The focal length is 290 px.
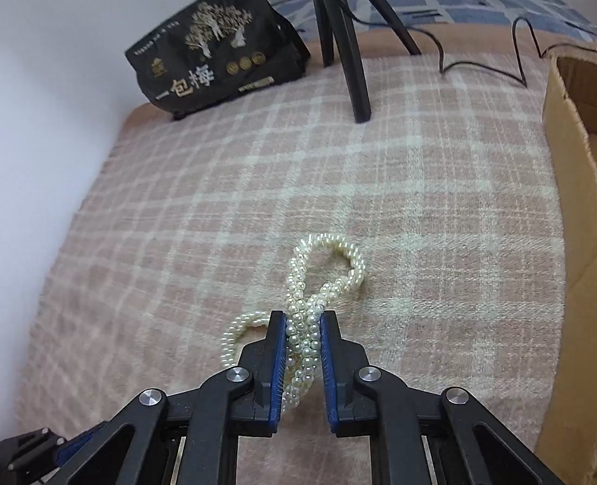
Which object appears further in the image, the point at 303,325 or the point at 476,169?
the point at 476,169

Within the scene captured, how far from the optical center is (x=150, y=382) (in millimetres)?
179

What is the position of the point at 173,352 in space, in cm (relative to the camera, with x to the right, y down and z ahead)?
(-9.2, 8.0, 18.5)

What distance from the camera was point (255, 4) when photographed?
0.759ft

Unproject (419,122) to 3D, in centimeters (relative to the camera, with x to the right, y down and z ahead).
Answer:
(9.6, -9.5, 19.8)

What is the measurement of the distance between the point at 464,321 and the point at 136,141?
1.726 feet

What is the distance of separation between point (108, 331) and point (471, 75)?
0.43m

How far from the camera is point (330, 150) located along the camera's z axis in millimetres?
220

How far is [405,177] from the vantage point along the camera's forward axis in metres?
0.18

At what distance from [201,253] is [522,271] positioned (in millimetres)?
222

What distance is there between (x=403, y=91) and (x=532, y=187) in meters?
0.15

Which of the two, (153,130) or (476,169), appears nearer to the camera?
(476,169)

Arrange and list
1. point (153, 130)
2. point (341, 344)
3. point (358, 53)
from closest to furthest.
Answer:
point (341, 344), point (358, 53), point (153, 130)

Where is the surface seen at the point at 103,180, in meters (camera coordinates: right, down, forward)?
(-0.348, -0.112, 0.416)

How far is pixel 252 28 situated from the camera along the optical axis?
0.26 m

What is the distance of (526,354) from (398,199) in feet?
0.40

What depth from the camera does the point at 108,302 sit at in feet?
0.80

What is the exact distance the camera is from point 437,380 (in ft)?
0.38

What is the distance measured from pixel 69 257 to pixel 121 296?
0.21 meters

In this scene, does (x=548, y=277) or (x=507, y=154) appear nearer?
(x=548, y=277)

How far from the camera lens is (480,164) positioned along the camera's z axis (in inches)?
6.31

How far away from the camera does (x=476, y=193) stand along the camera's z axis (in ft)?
0.50

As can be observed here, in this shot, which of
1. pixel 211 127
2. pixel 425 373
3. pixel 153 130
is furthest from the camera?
pixel 153 130
